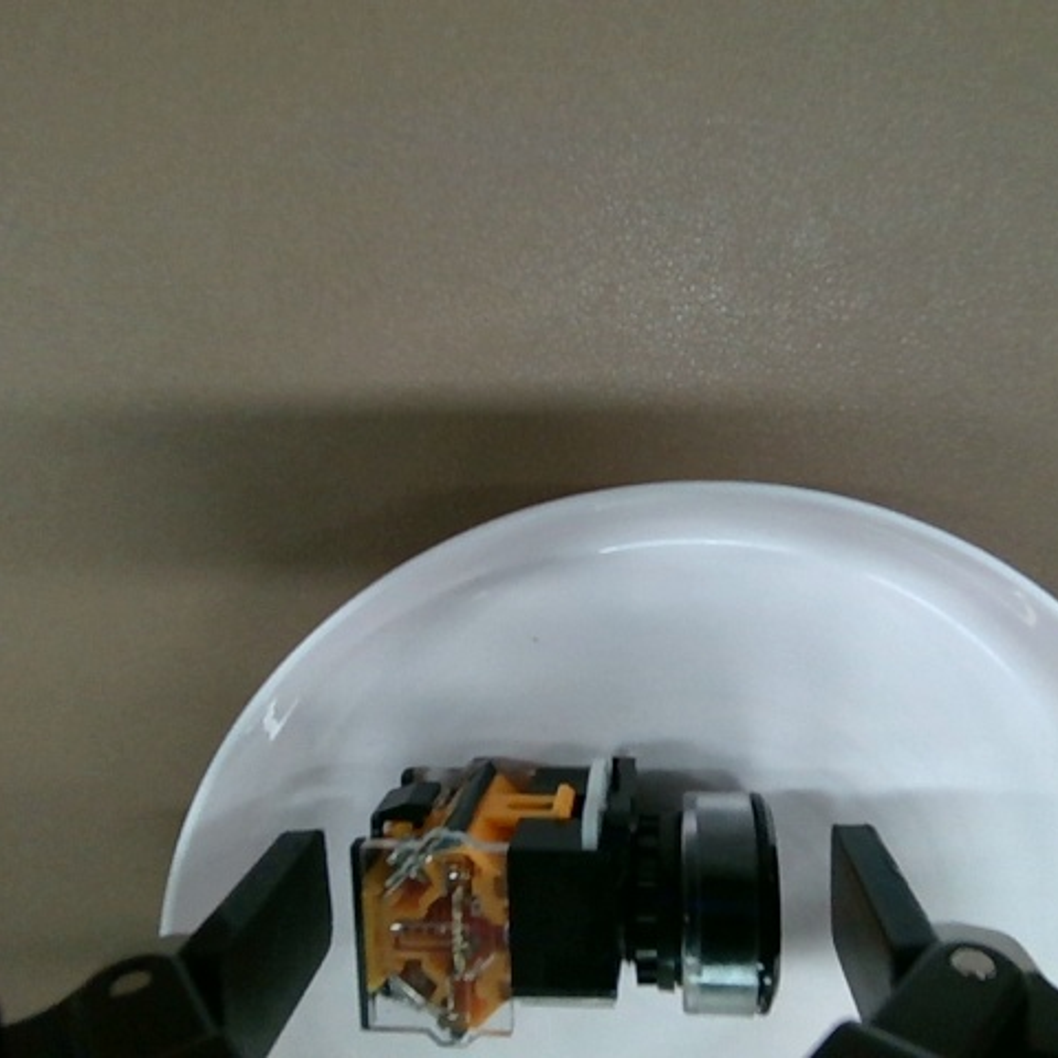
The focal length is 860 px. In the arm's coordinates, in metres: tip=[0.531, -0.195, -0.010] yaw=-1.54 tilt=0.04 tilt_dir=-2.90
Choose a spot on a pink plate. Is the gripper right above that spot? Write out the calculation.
Pink plate: at (805, 574)
Spot straight below the gripper: (579, 842)
Gap right in the image ≈ 0.041 m
Gap up in the image ≈ 0.054 m
Image right, in the arm's axes = (cos(yaw), sin(yaw)) = (cos(-1.54), sin(-1.54)) = (0.031, -1.000)
Image up, in the arm's axes = (-sin(yaw), cos(yaw)) = (1.000, 0.031)
Move = gap right × image right + gap up × image up = 0.041 × (0.031, -1.000) + 0.054 × (1.000, 0.031) = (0.055, -0.039) m
New position = tip + move = (0.531, -0.195) + (0.055, -0.039) = (0.586, -0.234) m
Length of the move = √(0.055² + (-0.039)²) = 0.067 m
Lined up (within 0.02 m)? 0.067 ≥ 0.02, so no
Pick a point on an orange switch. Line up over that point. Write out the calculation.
Orange switch: at (565, 893)
Spot straight below the gripper: (579, 842)
Gap right in the image ≈ -0.001 m
Gap up in the image ≈ 0.008 m (measured in the arm's xy plane; from this camera angle, the point appears below the landing spot)
Image right, in the arm's axes = (cos(yaw), sin(yaw)) = (cos(-1.54), sin(-1.54)) = (0.031, -1.000)
Image up, in the arm's axes = (-sin(yaw), cos(yaw)) = (1.000, 0.031)
Move = gap right × image right + gap up × image up = -0.001 × (0.031, -1.000) + 0.008 × (1.000, 0.031) = (0.008, 0.001) m
New position = tip + move = (0.531, -0.195) + (0.008, 0.001) = (0.539, -0.194) m
Length of the move = √(0.008² + 0.001²) = 0.008 m
Lined up before the move (within 0.02 m)? 0.008 < 0.02, so yes
